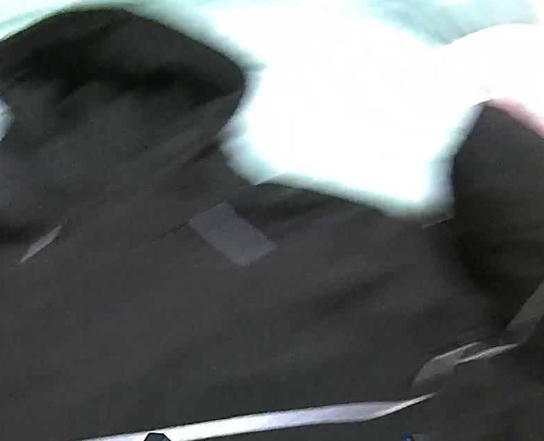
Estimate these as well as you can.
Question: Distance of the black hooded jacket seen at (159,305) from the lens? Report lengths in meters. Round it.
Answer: 0.25m

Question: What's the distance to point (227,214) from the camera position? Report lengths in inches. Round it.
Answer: 13in

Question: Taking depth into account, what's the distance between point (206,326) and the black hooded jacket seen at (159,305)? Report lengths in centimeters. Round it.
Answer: 3cm

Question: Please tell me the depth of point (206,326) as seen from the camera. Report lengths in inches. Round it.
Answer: 10in

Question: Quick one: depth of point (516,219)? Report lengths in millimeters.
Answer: 235mm

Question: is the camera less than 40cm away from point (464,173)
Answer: yes

